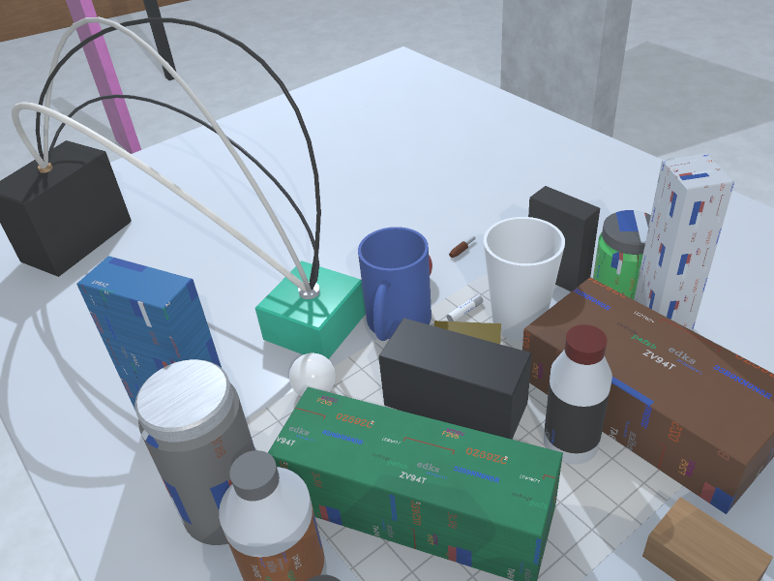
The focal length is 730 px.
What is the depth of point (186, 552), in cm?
57.9
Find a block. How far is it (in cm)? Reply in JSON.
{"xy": [702, 548], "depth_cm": 51.8}
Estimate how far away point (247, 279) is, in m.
0.83
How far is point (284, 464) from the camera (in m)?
0.56
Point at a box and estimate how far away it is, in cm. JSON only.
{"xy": [669, 392], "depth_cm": 58.1}
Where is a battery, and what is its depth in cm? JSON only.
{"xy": [464, 308], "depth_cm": 75.3}
